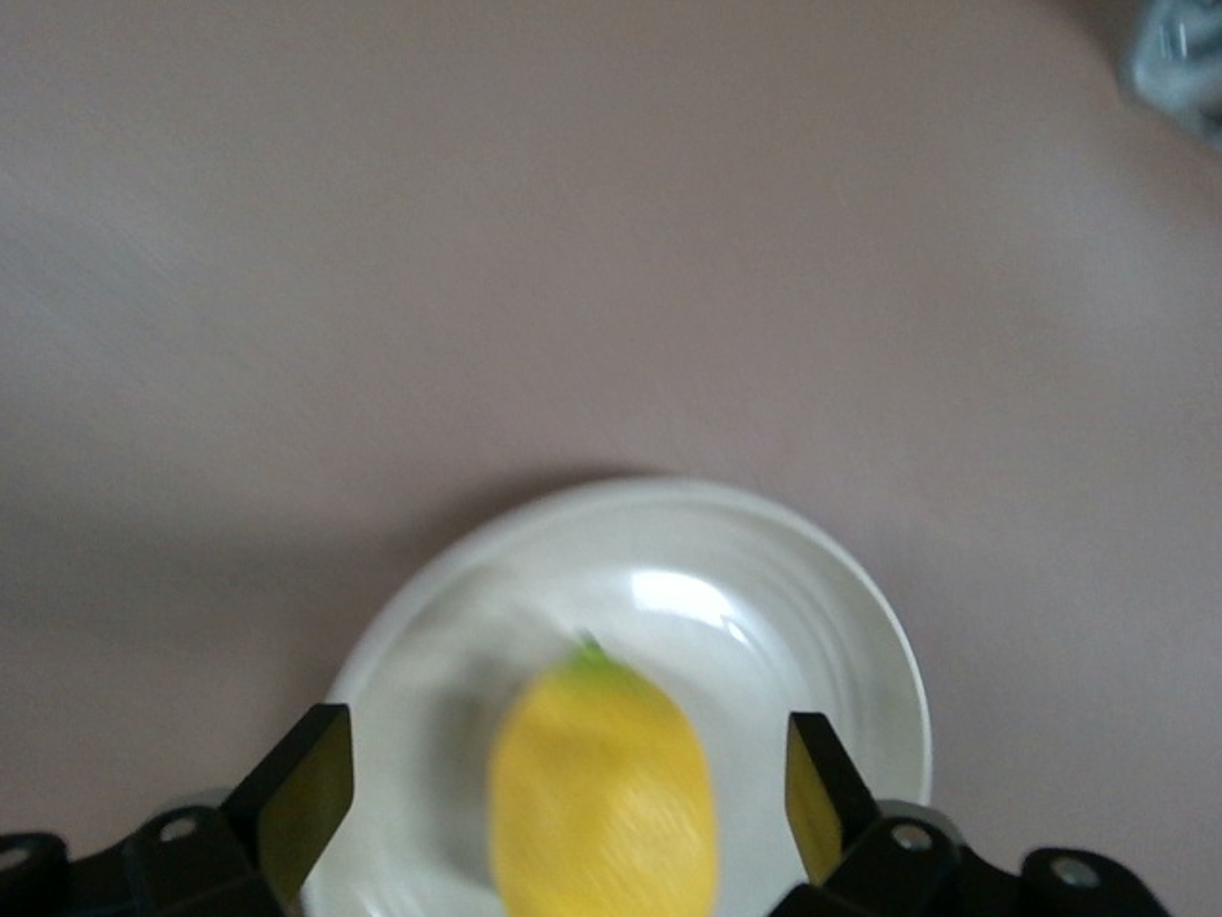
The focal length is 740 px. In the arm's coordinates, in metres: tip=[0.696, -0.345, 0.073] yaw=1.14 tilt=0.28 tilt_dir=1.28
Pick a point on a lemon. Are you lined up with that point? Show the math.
Lemon: pixel (602, 805)
Where the gripper would land: (536, 681)
Offset right in the picture: about 0.013 m
Offset up in the picture: about -0.026 m
Picture right, in the arm's axes = (cos(yaw), sin(yaw)) = (cos(1.14), sin(1.14)) = (0.418, 0.909)
Picture up, in the arm's axes = (-sin(yaw), cos(yaw)) = (-0.909, 0.418)
Move = offset right * picture right + offset up * picture up = 0.013 * (0.418, 0.909) + (-0.026) * (-0.909, 0.418) = (0.029, 0.001) m
Target = tip + move = (0.696, -0.345) + (0.029, 0.001) = (0.725, -0.344) m
Distance to move = sqrt(0.029^2 + 0.001^2) = 0.029 m
Lined up (within 0.02 m)? 0.029 >= 0.02, so no
